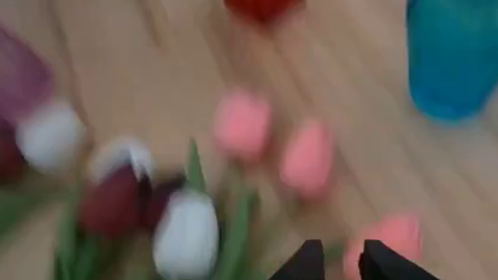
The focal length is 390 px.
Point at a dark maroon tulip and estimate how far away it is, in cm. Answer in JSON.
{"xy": [110, 206], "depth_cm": 23.1}
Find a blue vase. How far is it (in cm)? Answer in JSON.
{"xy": [475, 7], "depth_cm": 18.8}
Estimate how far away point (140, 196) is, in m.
0.24
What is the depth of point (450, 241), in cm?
22.7
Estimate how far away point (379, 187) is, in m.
0.25
